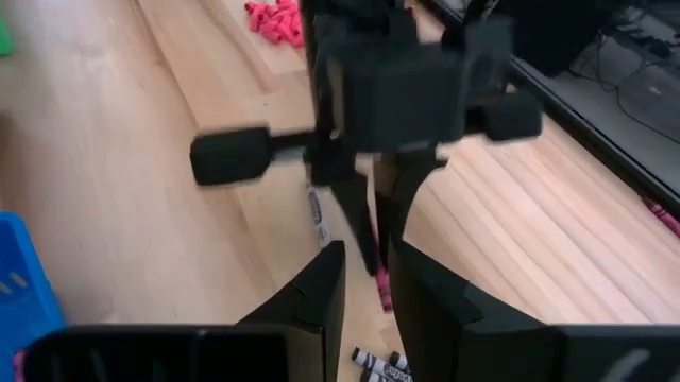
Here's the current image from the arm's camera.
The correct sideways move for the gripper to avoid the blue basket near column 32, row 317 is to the right.
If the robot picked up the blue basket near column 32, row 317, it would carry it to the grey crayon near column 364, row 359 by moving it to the right in the frame.
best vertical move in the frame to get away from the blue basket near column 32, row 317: up
